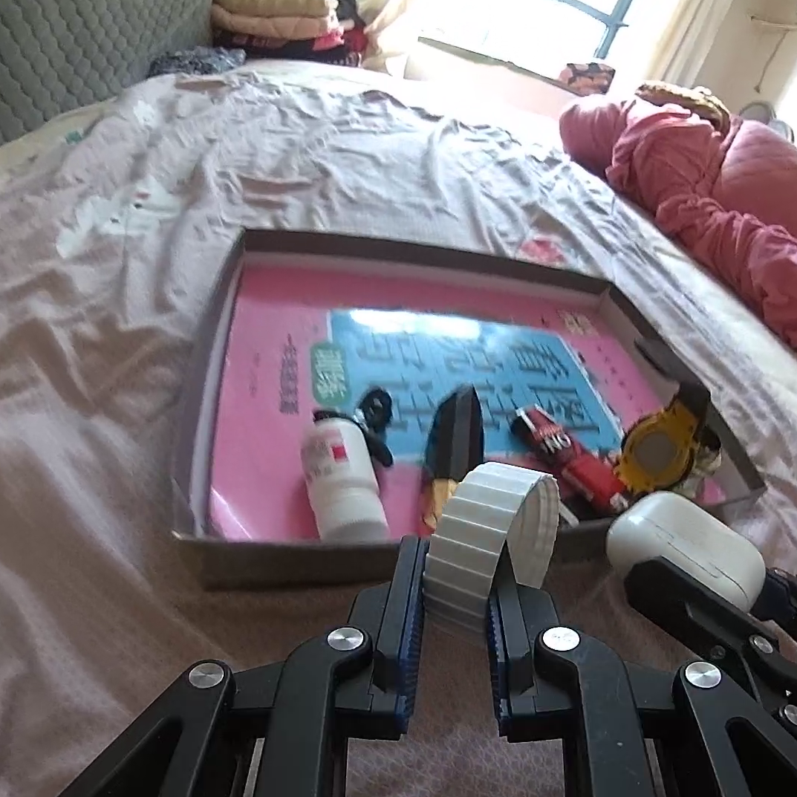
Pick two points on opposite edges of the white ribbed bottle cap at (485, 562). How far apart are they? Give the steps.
Physical size: about 4.1 cm
Opposite edges: (461, 625), (522, 468)
Apparent size = sqrt((522 - 461)^2 + (625 - 468)^2) = 168 px
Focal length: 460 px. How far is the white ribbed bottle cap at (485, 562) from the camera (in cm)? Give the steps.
Depth = focal length * physical size / apparent size = 460 * 4.1 / 168 = 11.2 cm
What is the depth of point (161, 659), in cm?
11.4
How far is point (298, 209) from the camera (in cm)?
36.8
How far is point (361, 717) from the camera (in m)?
0.064
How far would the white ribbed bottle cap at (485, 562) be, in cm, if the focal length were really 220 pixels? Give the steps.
Depth = focal length * physical size / apparent size = 220 * 4.1 / 168 = 5.4 cm
